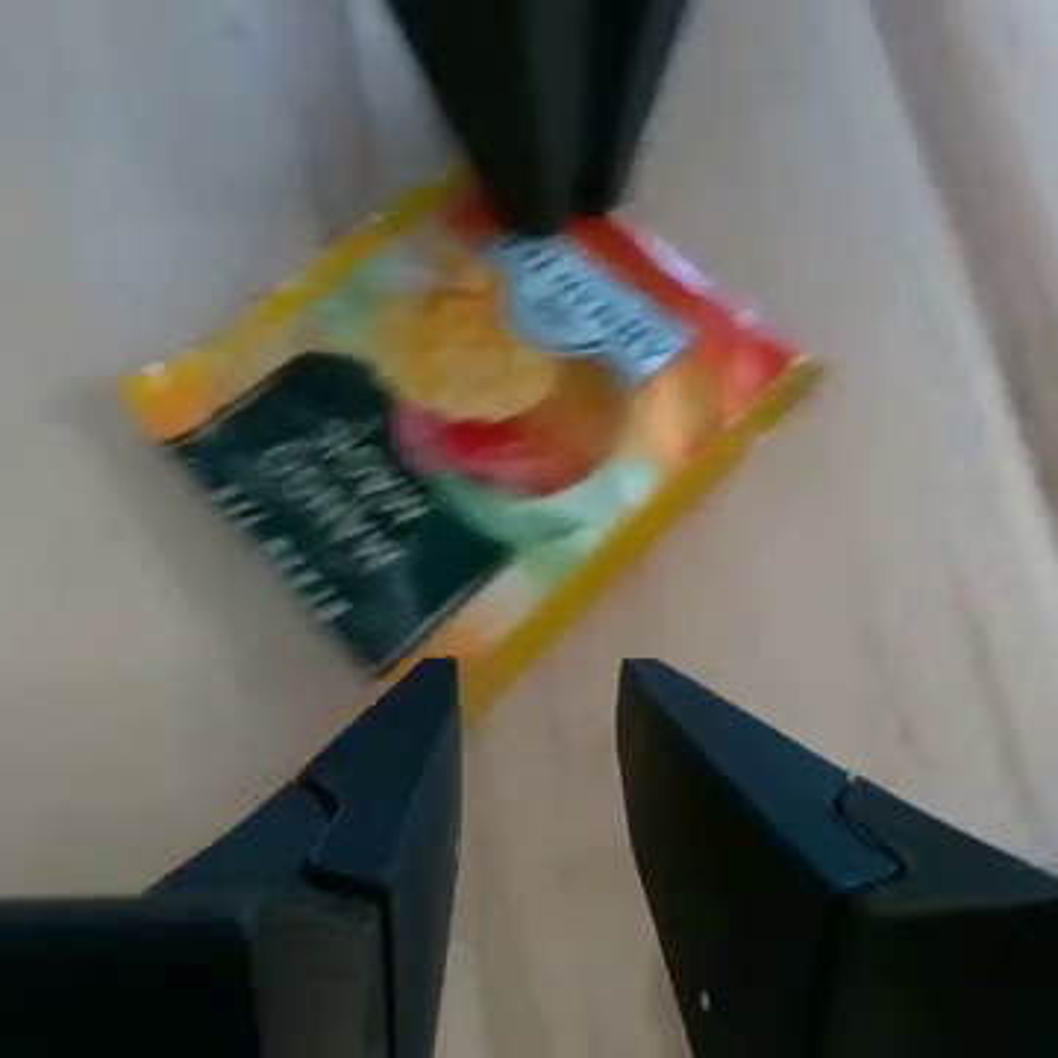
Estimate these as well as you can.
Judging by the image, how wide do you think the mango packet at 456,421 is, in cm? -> 7.0 cm
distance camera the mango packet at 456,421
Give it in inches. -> 5.0 in
